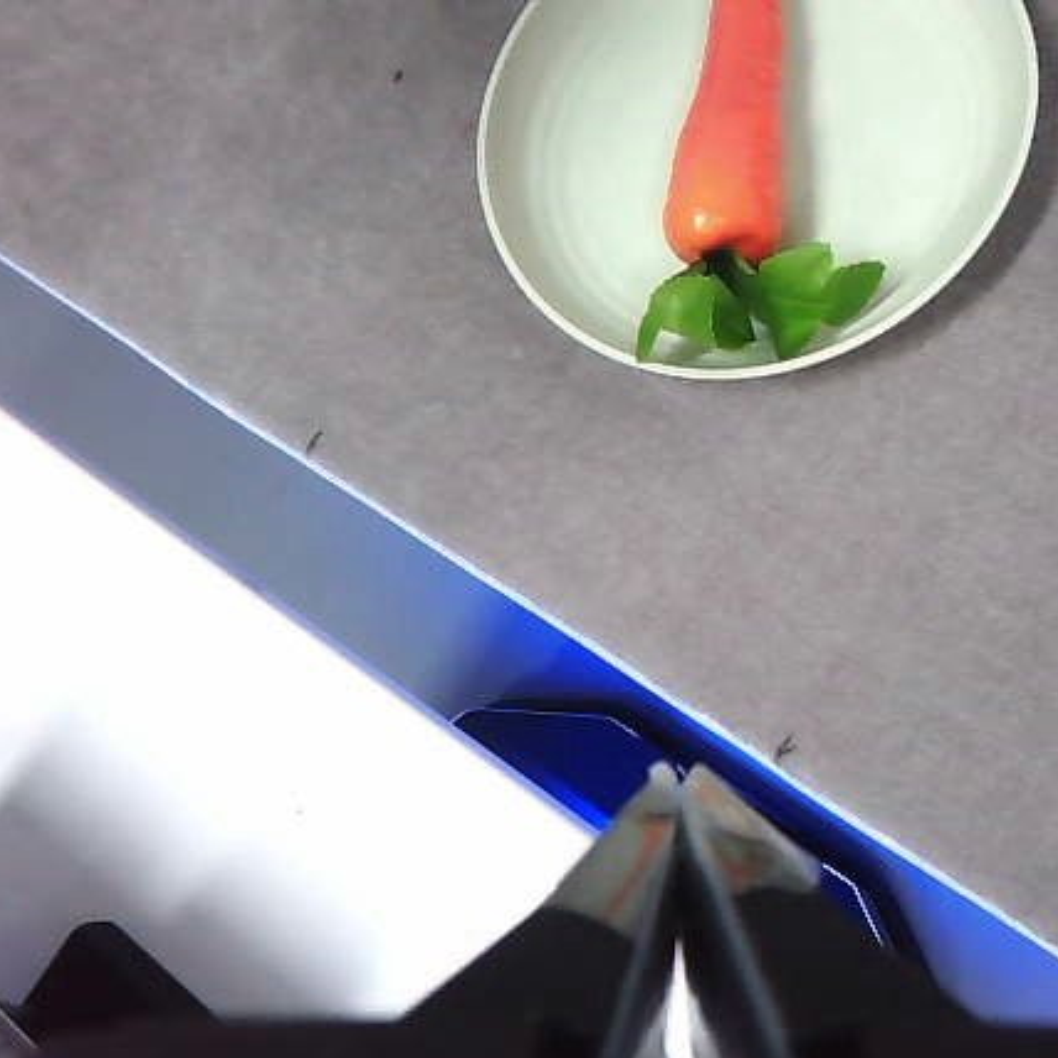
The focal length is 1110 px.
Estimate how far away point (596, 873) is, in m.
0.103
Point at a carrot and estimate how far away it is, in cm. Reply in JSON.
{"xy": [725, 191], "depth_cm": 37.0}
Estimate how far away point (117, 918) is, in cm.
41.7
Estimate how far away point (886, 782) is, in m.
0.360
